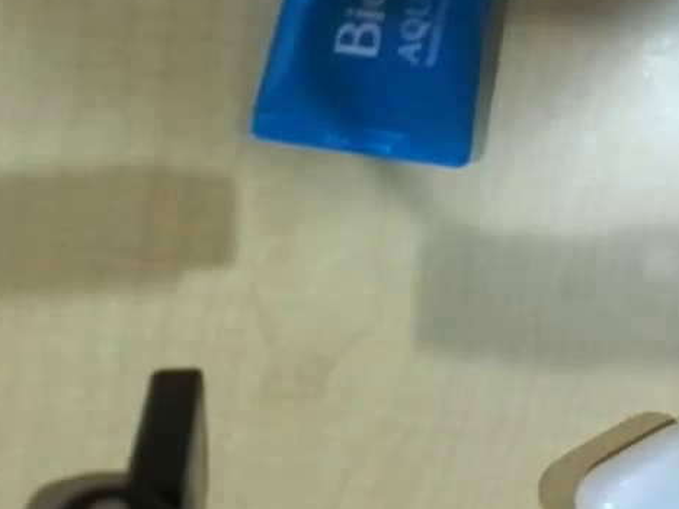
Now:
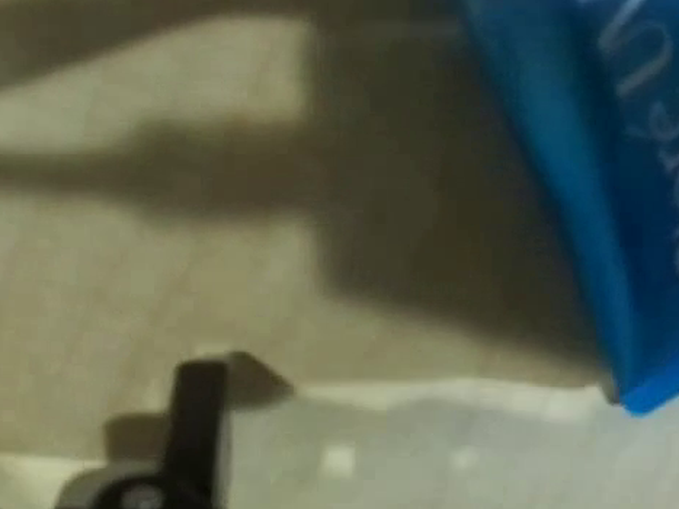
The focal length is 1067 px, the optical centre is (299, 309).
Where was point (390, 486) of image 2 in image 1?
[343, 247]
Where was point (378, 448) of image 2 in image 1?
[326, 223]
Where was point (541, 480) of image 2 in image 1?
[449, 220]
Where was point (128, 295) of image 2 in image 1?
[135, 163]
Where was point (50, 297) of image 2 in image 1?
[89, 175]
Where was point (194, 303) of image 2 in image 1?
[176, 157]
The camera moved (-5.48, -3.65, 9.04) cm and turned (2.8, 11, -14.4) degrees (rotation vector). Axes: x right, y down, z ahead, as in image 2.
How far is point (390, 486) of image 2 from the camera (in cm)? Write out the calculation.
Same point in image 1: (343, 247)
Lens distortion: small
With the camera's turn undone = (343, 247) rotated by (-2.8, -11, 14.4) degrees = (147, 286)
Disparity in x = 147 - 390 = -243 px
Pixels from centre = 147 - 299 = -152 px
Depth = (focal length · move right - pixels from centre · move ahead) / disparity = (1067 · (-5.48) - (-152) · 9.04) / (-243) = (-5847.16 - (-1374.08)) / (-243) = -4473.08 / (-243) = 18.4 cm
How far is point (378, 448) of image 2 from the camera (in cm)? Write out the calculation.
Same point in image 1: (326, 223)
Lens distortion: small
With the camera's turn undone = (326, 223) rotated by (-2.8, -11, 14.4) degrees = (136, 258)
Disparity in x = 136 - 378 = -242 px
Pixels from centre = 136 - 299 = -163 px
Depth = (focal length · move right - pixels from centre · move ahead) / disparity = (1067 · (-5.48) - (-163) · 9.04) / (-242) = (-5847.16 - (-1473.52)) / (-242) = -4373.64 / (-242) = 18.1 cm
